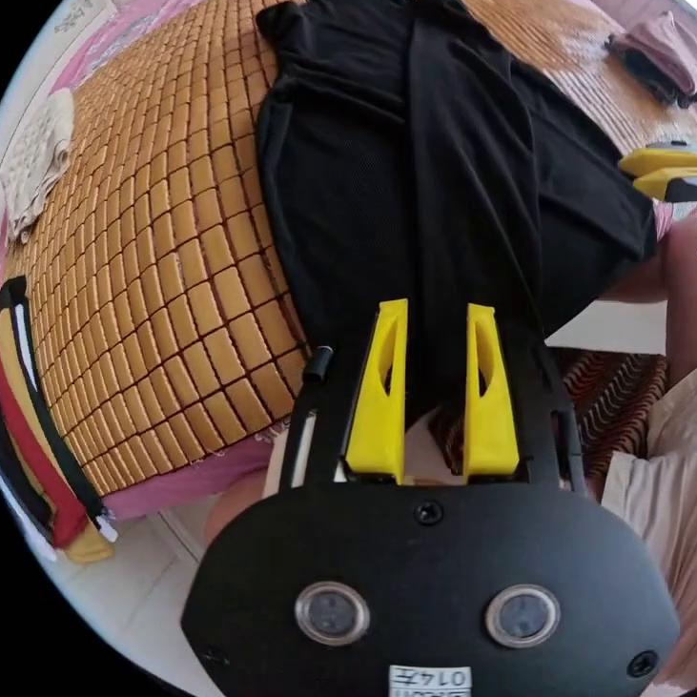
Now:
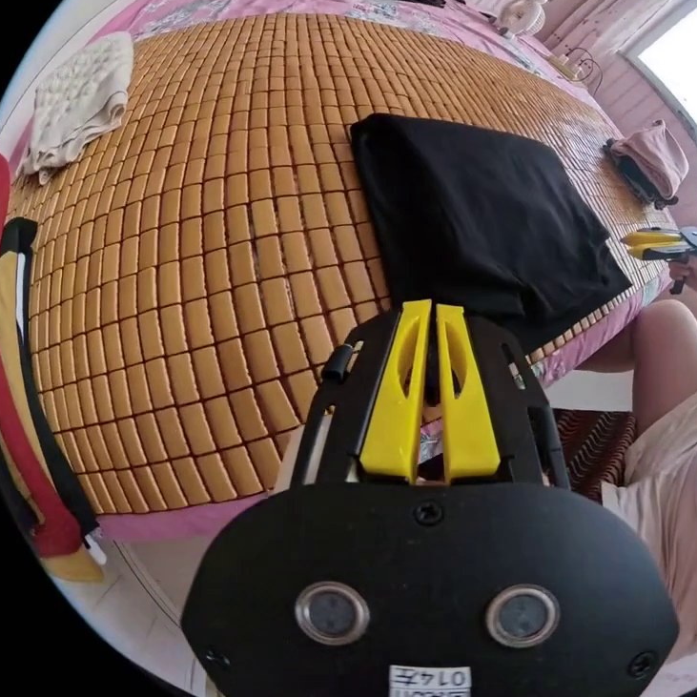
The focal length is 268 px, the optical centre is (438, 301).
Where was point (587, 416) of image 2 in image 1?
[610, 359]
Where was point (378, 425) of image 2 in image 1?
moved
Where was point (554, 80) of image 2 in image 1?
out of view
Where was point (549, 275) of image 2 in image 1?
[520, 181]
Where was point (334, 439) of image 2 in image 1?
on the gripper
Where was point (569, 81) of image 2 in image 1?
out of view
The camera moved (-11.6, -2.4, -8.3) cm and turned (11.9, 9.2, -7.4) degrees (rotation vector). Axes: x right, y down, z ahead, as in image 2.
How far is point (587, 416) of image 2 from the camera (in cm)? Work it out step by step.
Same point in image 1: (610, 359)
Lens distortion: too large to triangulate
Estimated depth ≈ 53.9 cm
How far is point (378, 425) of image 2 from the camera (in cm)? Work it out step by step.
Same point in image 1: it moved, so can't triangulate
Estimated depth ≈ 6.9 cm
